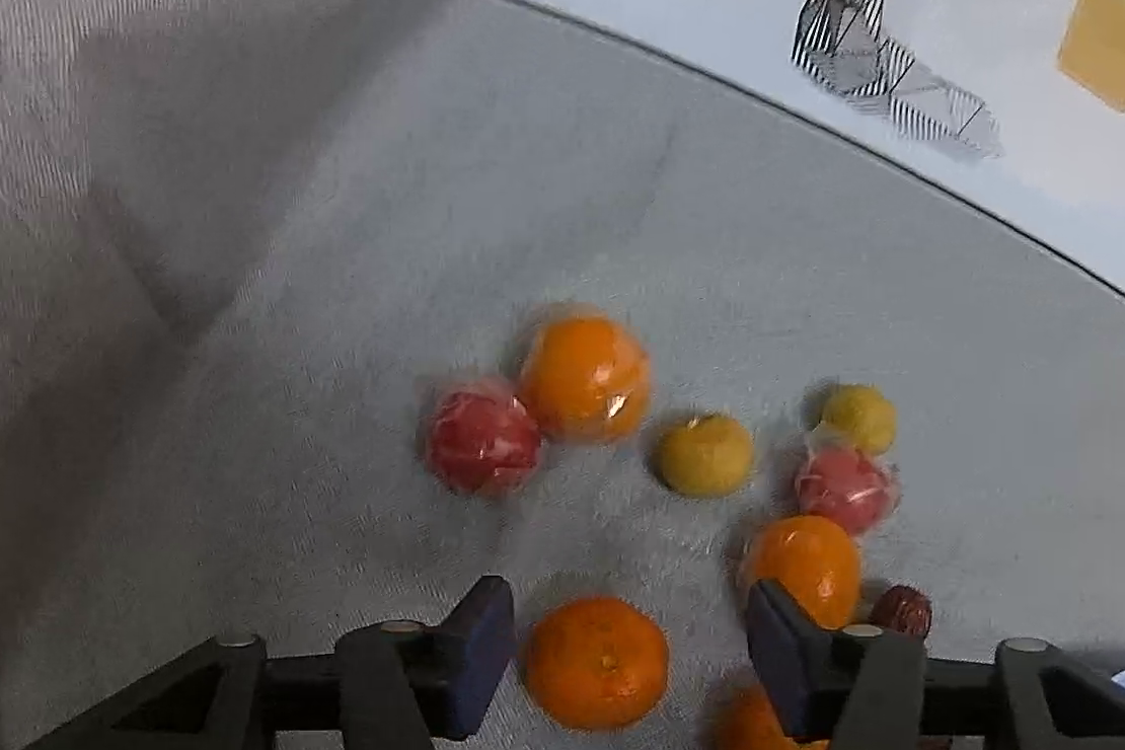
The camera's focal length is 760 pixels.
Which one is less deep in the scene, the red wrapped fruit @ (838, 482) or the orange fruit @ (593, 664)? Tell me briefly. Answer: The orange fruit, it seems.
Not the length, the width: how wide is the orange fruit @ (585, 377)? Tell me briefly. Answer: Close to 0.037 meters.
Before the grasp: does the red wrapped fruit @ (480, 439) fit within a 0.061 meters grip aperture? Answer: Yes.
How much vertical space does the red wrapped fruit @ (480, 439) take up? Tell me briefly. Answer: It stands 0.025 meters high.
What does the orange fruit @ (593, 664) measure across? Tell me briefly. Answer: 0.037 meters or so.
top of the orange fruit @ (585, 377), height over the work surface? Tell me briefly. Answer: It reaches 0.033 meters.
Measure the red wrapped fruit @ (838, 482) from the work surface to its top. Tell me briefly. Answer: It stands 0.022 meters high.
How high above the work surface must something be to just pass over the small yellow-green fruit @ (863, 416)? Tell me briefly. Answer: It reaches 0.017 meters.
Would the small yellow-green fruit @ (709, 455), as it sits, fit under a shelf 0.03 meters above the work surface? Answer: Yes.
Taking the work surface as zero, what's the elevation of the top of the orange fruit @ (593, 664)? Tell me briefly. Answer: Its top is 0.027 meters up.
